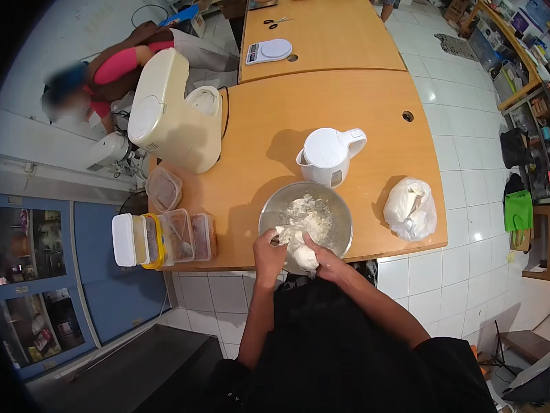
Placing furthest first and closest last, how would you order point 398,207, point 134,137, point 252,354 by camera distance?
1. point 398,207
2. point 134,137
3. point 252,354

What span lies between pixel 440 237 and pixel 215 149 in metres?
0.87

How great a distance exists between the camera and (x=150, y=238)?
59.4 cm

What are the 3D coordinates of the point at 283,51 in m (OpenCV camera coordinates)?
(0.014, -0.648, 0.709)

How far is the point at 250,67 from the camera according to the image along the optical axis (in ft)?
2.52

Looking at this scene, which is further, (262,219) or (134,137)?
(262,219)

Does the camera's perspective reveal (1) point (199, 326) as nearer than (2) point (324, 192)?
No

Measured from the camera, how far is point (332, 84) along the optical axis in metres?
0.71

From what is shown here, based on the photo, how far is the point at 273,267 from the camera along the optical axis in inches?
16.95

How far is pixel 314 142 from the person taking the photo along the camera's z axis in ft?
1.61

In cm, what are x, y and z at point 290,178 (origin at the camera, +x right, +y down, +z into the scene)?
(5.4, -9.5, 72.4)

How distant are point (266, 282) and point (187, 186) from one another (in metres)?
0.55

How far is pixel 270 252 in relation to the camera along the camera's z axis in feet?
1.46

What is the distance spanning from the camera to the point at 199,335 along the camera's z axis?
1492 mm

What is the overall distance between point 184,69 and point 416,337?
2.943 feet

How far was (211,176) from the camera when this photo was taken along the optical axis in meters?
0.77

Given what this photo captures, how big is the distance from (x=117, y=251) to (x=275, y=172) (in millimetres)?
591

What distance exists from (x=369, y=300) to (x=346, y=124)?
1.896 feet

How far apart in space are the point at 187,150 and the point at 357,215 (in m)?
0.58

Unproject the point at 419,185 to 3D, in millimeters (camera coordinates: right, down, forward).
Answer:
(446, -69, 544)

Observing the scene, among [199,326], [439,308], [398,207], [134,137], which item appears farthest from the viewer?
[199,326]

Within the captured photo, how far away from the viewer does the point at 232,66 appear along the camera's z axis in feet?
4.23

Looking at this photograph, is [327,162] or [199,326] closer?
[327,162]
